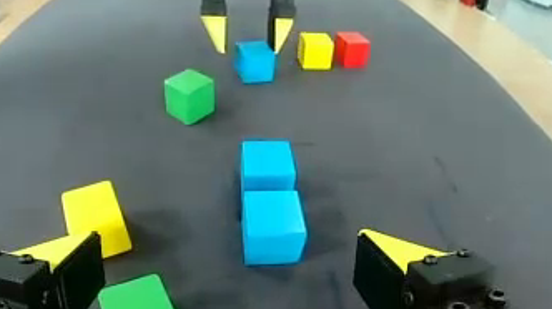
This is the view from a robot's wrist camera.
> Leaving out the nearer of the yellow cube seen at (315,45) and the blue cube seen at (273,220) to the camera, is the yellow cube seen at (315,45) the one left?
Yes.
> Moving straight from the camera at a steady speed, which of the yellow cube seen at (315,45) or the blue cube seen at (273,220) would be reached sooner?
The blue cube.
